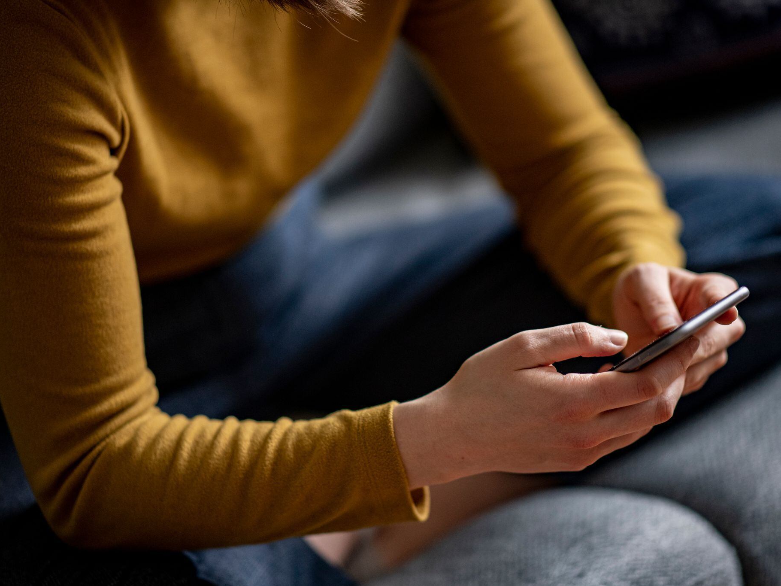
the smartphone distance from viewpoint: 71.4 centimeters.
